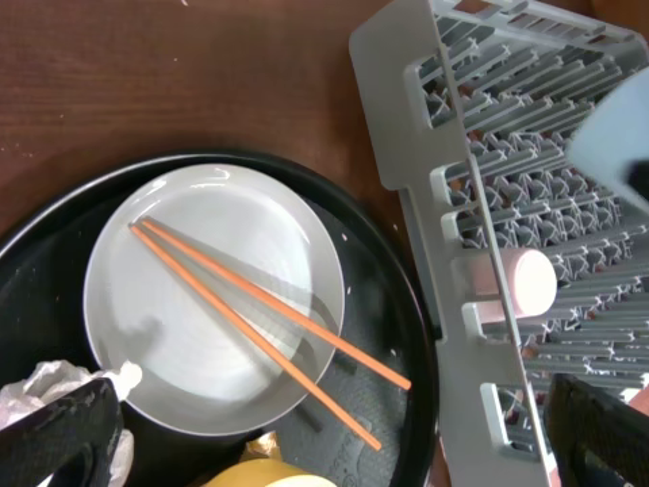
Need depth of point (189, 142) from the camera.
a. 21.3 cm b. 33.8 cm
b. 33.8 cm

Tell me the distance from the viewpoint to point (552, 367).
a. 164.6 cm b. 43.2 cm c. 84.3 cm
b. 43.2 cm

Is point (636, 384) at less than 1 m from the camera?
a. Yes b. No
a. Yes

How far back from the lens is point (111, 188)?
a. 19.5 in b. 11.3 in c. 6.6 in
b. 11.3 in

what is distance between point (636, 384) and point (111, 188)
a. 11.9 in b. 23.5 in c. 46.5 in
b. 23.5 in

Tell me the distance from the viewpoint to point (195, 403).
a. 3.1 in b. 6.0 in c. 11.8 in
c. 11.8 in

